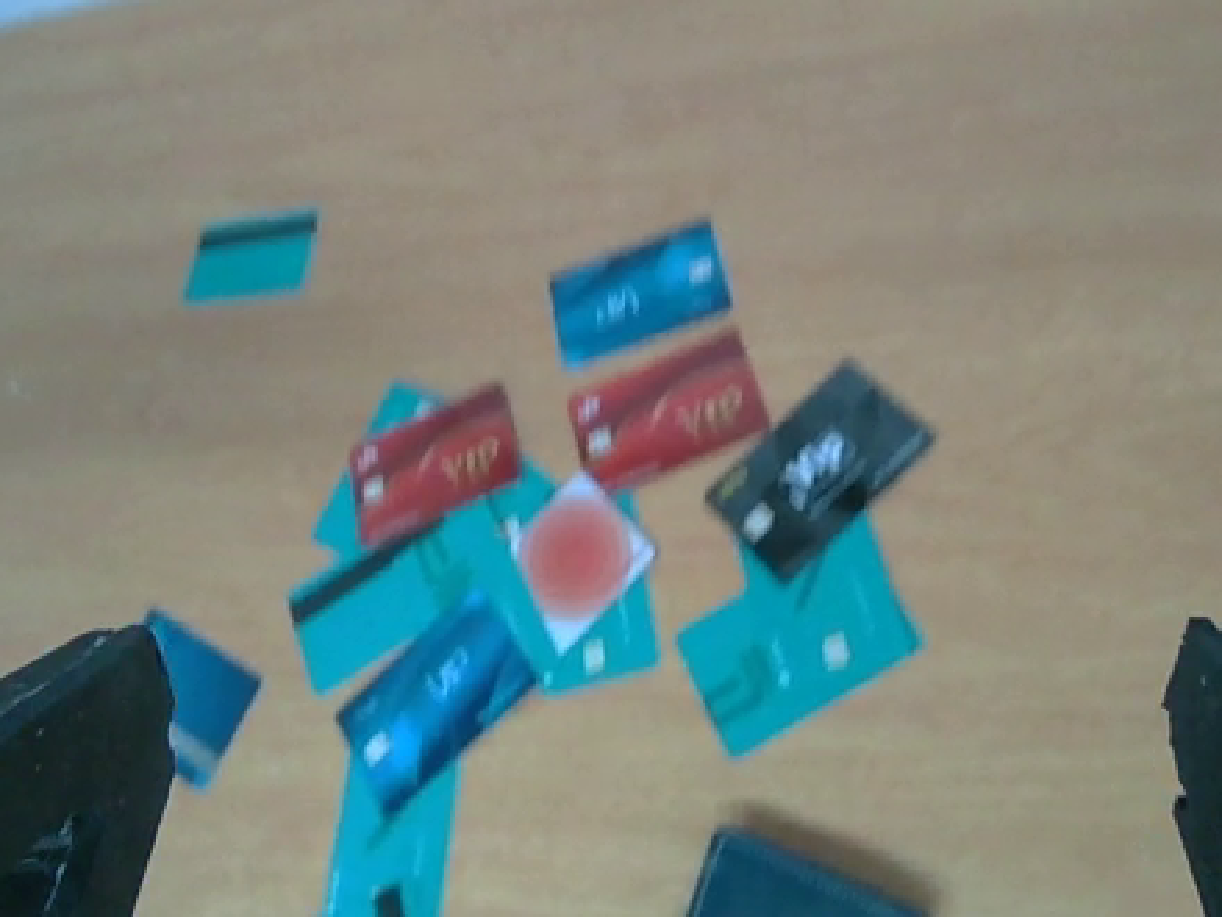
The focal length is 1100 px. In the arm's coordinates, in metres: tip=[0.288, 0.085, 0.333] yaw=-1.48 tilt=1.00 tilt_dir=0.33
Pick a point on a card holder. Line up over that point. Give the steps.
Card holder: at (773, 915)
Going straight down, the gripper lands at: (998, 847)
Gap right in the image ≈ -0.074 m
Gap up in the image ≈ -0.020 m
Image right, in the arm's axes = (cos(yaw), sin(yaw)) = (cos(-1.48), sin(-1.48)) = (0.091, -0.996)
Image up, in the arm's axes = (-sin(yaw), cos(yaw)) = (0.996, 0.091)
Move = gap right × image right + gap up × image up = -0.074 × (0.091, -0.996) + (-0.020) × (0.996, 0.091) = (-0.027, 0.072) m
Goal = tip + move = (0.288, 0.085) + (-0.027, 0.072) = (0.261, 0.157) m
Length of the move = √((-0.027)² + 0.072²) = 0.077 m
Already lined up (within 0.02 m)? 0.077 ≥ 0.02, so no
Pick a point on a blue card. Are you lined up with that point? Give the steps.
Blue card: at (656, 284)
Going straight down, the gripper lands at: (998, 847)
Gap right in the image ≈ -0.123 m
Gap up in the image ≈ 0.238 m
Image right, in the arm's axes = (cos(yaw), sin(yaw)) = (cos(-1.48), sin(-1.48)) = (0.091, -0.996)
Image up, in the arm's axes = (-sin(yaw), cos(yaw)) = (0.996, 0.091)
Move = gap right × image right + gap up × image up = -0.123 × (0.091, -0.996) + 0.238 × (0.996, 0.091) = (0.226, 0.144) m
Goal = tip + move = (0.288, 0.085) + (0.226, 0.144) = (0.514, 0.229) m
Length of the move = √(0.226² + 0.144²) = 0.268 m
Lined up (within 0.02 m)? 0.268 ≥ 0.02, so no
